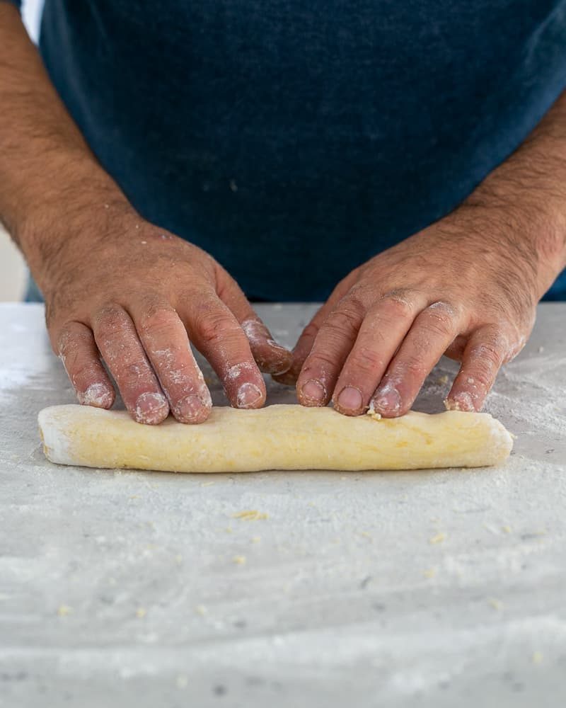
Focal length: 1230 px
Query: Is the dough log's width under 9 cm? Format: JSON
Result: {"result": true}
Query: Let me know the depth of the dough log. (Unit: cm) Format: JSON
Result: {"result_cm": 79.1}
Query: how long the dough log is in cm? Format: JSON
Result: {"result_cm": 30.0}
